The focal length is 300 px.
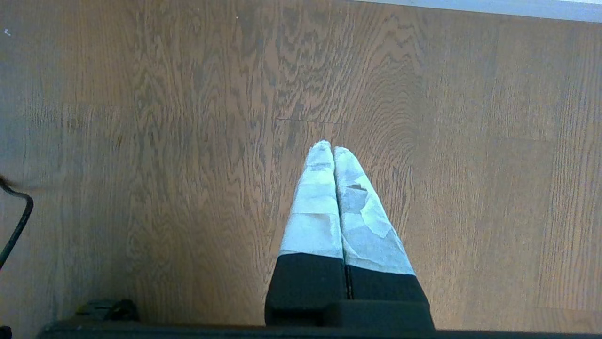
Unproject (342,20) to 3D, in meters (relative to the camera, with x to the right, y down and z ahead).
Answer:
(0.073, -0.278, 0.555)

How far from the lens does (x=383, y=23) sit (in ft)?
1.826

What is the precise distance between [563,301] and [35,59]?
1142 millimetres

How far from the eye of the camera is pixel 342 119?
0.573m

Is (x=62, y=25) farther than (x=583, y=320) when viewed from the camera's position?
No

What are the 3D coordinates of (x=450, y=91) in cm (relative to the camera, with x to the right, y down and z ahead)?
(28.2, -15.4, 57.3)

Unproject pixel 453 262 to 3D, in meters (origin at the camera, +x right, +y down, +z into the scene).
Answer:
(0.303, 0.184, 0.606)

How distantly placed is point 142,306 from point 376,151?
55.1 centimetres

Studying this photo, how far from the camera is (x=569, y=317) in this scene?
624 millimetres

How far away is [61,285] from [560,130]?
103.1 cm

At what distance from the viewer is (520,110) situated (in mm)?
582

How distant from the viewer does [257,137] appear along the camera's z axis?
0.572m

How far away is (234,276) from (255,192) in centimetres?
17.1

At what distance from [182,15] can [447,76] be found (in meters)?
0.509

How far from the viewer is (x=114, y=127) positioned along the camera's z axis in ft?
1.853

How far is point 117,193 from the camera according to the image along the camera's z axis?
57.6cm

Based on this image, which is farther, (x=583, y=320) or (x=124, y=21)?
(x=583, y=320)

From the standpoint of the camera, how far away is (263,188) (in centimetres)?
58.1

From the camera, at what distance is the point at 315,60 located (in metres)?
0.561

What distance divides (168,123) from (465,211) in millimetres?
603
